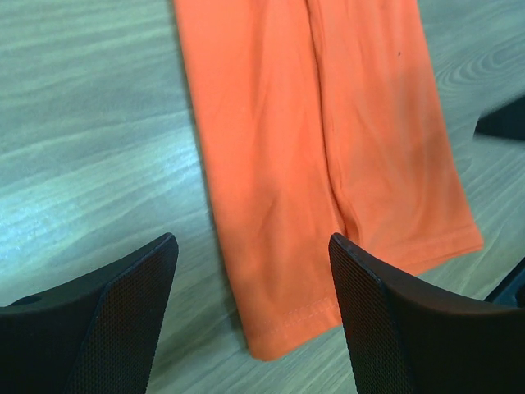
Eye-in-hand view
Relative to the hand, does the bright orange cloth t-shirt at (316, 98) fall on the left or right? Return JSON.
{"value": "right"}
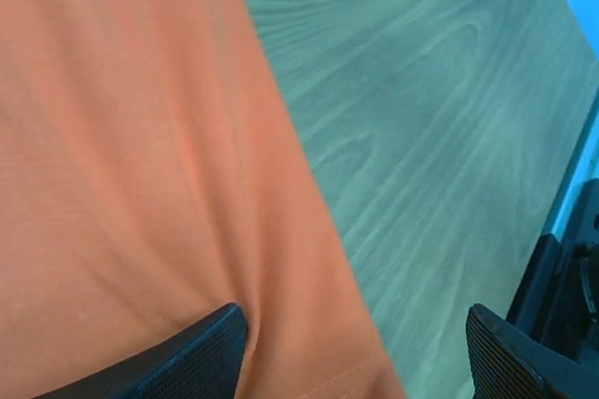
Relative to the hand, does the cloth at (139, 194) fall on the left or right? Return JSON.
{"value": "left"}
